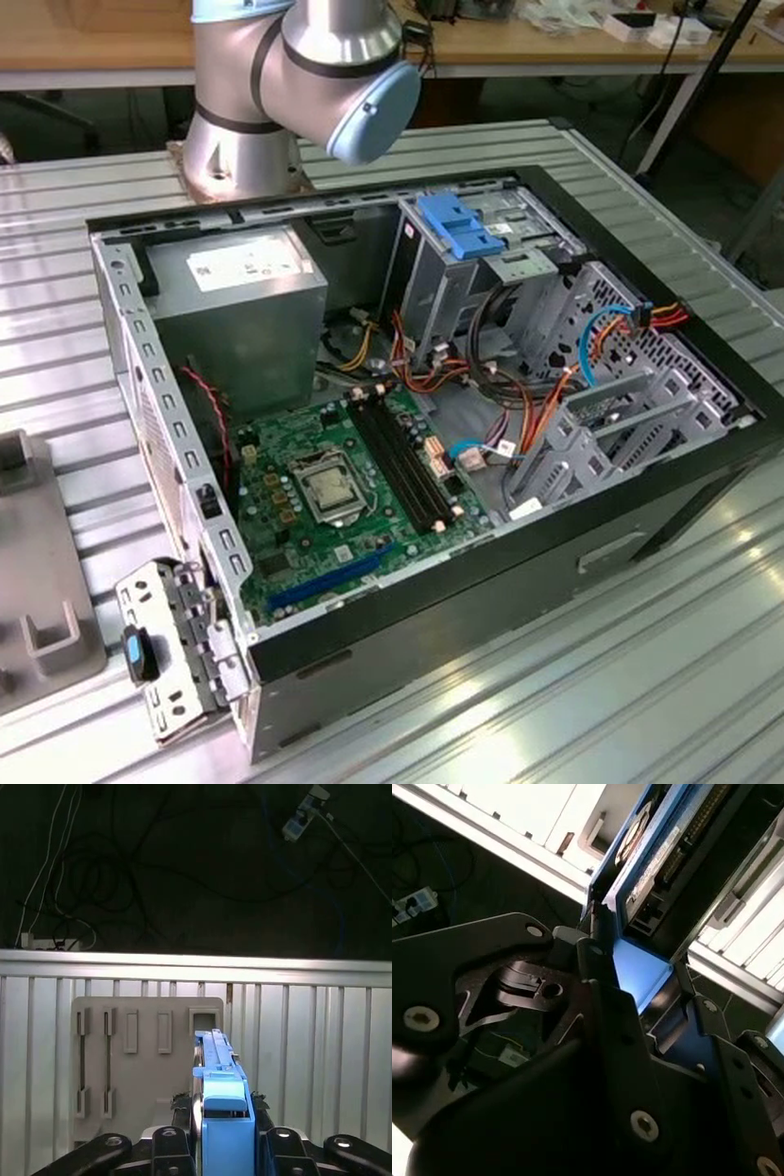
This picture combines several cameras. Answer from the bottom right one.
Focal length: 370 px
How far off is the point at 606,984 from whoever took this picture? (in cm) A rough figure will do.
10 cm

How far off is the point at 695,1047 from whoever took this picture? (in cm) A rough figure will do.
11 cm

How far off is the point at 663,1019 from whoever took this picture? (in cm) A rough figure will do.
13 cm

How far off is the point at 425,941 from whoever took this picture? (in cm) A rough figure will do.
9 cm

How far off is the point at 522,876 from whoever took this picture? (in cm) A rough figure will do.
128 cm

How far off is the point at 585,979 from whoever took this picture? (in cm) A rough figure will do.
10 cm

